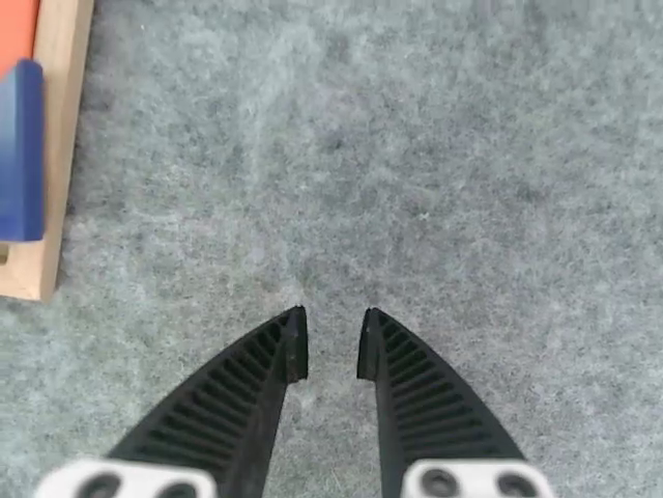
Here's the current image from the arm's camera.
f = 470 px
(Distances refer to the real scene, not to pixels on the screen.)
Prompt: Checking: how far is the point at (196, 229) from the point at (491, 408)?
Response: 11.4 centimetres

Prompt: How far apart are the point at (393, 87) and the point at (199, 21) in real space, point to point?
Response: 6.1 centimetres

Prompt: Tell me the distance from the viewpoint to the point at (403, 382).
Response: 10.2 centimetres

